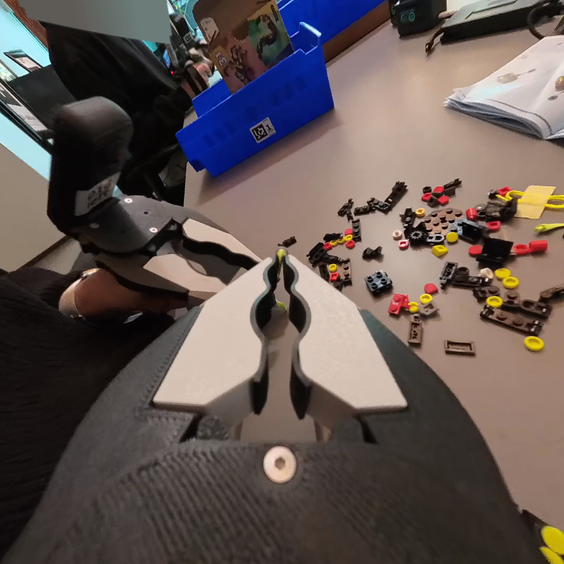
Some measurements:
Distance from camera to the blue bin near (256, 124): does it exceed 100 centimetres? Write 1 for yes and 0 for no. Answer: 0
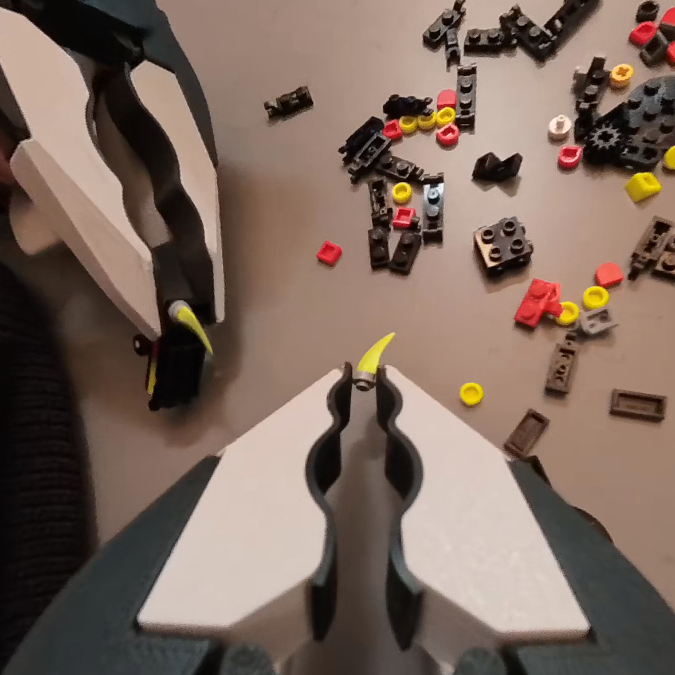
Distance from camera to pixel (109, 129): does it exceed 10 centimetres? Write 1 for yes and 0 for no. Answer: 1
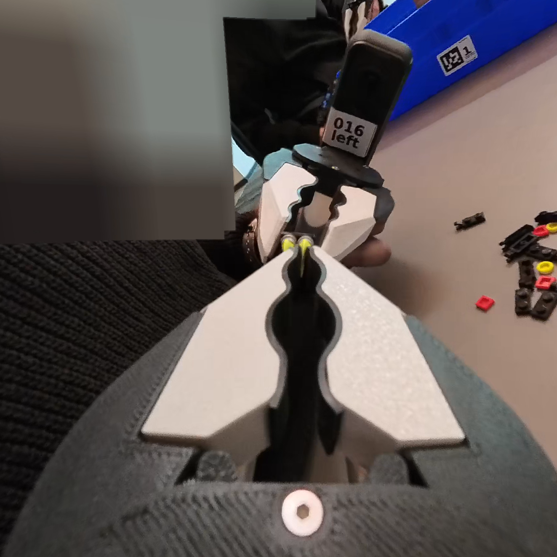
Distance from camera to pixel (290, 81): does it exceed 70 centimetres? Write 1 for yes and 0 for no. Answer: 1
